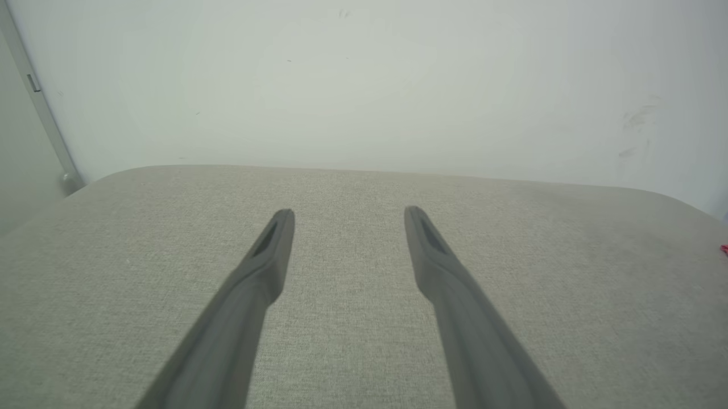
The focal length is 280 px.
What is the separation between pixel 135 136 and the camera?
0.647 m

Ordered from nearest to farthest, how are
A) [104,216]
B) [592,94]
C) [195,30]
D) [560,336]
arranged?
[560,336] < [104,216] < [195,30] < [592,94]

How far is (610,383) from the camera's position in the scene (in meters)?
0.201

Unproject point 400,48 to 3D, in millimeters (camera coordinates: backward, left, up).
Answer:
(-574, -78, 301)

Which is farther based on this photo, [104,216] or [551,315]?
[104,216]

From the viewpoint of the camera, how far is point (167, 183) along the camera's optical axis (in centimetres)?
41.5

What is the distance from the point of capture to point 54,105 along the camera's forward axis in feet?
1.983

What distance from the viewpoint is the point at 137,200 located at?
369 mm

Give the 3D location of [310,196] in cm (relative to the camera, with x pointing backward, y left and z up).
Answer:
(-39.6, 7.5, -0.4)

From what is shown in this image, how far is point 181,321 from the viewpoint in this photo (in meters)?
0.216

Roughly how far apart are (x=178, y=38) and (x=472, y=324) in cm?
71.6

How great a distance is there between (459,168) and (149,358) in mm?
679

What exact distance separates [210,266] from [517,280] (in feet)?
0.992

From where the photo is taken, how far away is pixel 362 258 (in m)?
0.289

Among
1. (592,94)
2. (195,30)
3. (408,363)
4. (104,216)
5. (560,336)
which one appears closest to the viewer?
(408,363)

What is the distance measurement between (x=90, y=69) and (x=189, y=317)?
674 millimetres

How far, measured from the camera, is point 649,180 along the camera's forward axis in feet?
2.481

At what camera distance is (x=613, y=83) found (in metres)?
0.621

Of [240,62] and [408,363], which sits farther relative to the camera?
[240,62]

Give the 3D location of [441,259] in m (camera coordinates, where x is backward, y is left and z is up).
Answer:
(-0.079, -0.022, -0.019)

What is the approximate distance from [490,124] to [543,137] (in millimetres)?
147

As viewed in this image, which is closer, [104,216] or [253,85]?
[104,216]

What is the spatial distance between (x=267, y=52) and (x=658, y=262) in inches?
28.03
